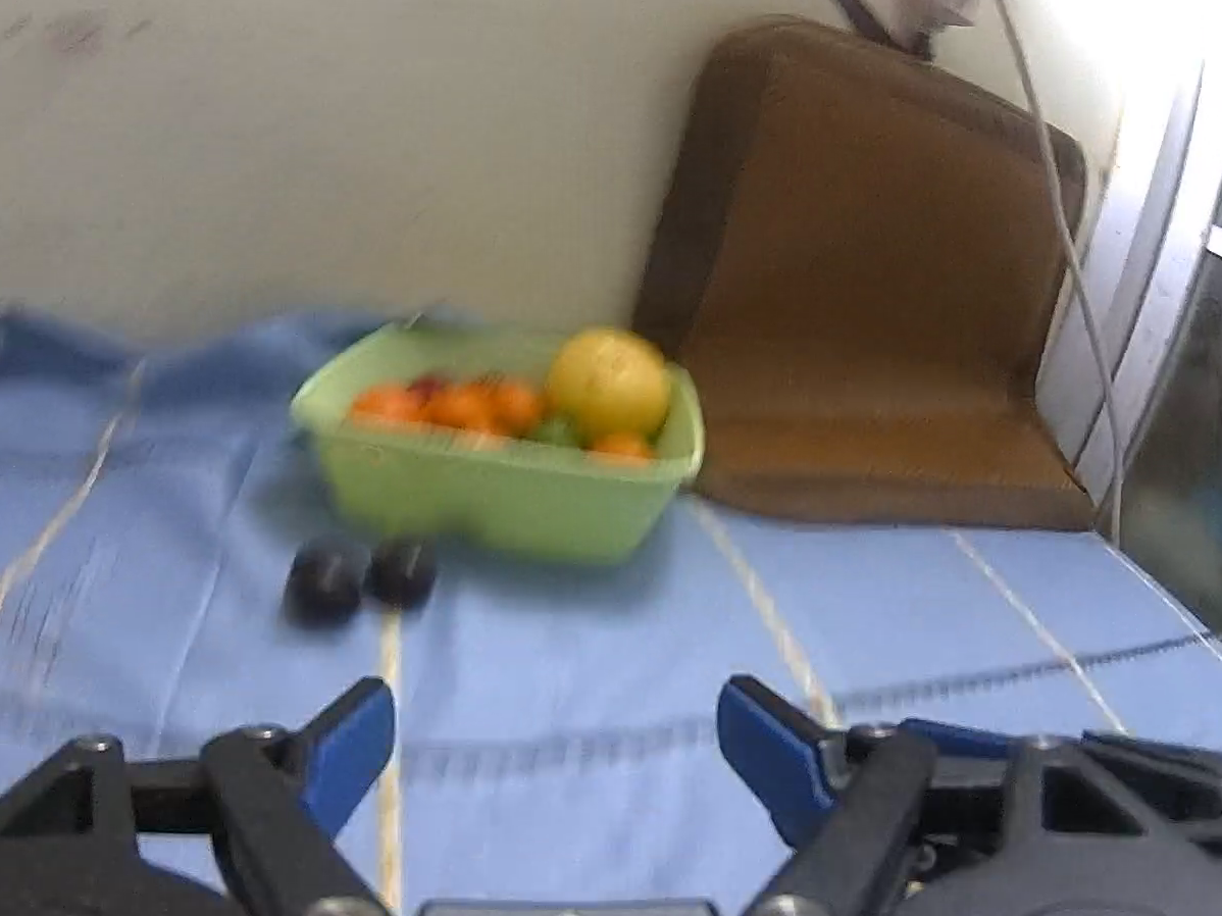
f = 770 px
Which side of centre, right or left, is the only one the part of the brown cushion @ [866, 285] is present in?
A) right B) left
A) right
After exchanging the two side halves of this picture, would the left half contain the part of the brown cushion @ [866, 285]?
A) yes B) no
A) yes
